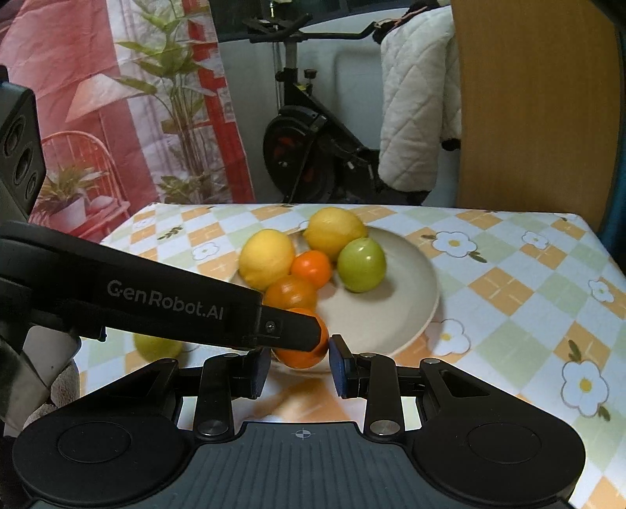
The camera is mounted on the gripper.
Tell me the distance between the camera and the exercise bike seen at <309, 145>. 112.7cm.
The checked floral cloth seen at <528, 274> and the white quilted jacket seen at <415, 114>: which one is nearer to the camera? The checked floral cloth.
What's the straight distance from the checked floral cloth seen at <528, 274> over to the exercise bike seen at <309, 145>? 105.1cm.
Checking: how far is the white quilted jacket seen at <415, 114> from the surface at <171, 342>? 67.5cm.
camera to the surface at <373, 361> distance pls 9.8cm.
Estimate the camera's range to the surface at <531, 264>. 25.7cm.
Estimate how far from the lens the surface at <229, 104> is. 97.3cm.
From where this photo was taken, how far away is the surface at <536, 249>? 27.3cm.
